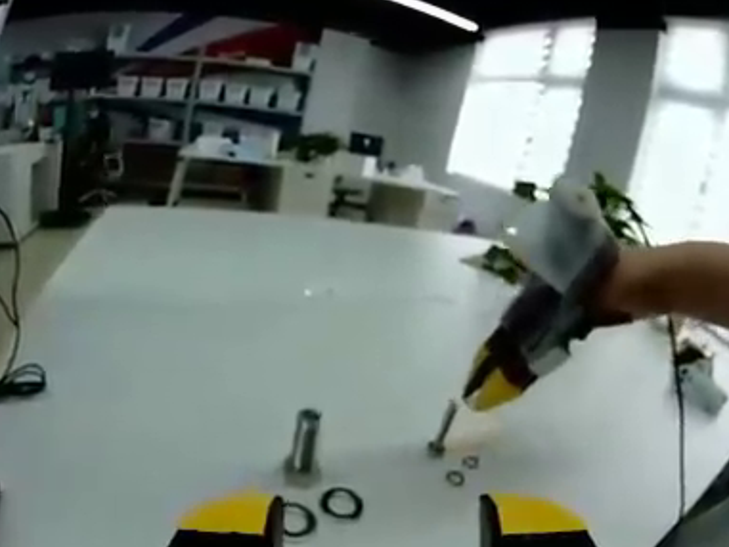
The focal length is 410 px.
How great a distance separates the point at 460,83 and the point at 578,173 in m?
2.244

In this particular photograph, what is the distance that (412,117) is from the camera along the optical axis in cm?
535.6

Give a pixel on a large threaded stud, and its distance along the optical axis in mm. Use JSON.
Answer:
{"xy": [305, 444], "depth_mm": 295}

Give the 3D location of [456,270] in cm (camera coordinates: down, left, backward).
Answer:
(-0.9, -23.8, -103.8)

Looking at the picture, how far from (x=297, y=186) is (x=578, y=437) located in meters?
2.966

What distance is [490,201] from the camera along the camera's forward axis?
3786 mm

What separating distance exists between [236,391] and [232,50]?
579.2 centimetres

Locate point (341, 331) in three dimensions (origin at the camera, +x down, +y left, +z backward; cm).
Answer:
(8.4, 3.3, -58.1)

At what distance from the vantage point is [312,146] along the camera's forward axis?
3569mm

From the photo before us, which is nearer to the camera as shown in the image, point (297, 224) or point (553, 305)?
point (553, 305)

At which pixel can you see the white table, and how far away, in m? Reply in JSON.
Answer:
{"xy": [198, 368], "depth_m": 0.423}

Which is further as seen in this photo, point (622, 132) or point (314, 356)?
point (622, 132)

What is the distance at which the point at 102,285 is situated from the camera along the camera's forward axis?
0.553m

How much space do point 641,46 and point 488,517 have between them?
3.476m

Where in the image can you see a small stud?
(442,425)

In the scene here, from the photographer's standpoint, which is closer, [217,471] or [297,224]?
[217,471]

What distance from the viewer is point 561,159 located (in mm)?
3046

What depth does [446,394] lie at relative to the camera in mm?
478

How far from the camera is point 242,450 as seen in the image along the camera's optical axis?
0.322 metres

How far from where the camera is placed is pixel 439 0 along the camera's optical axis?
4164 millimetres
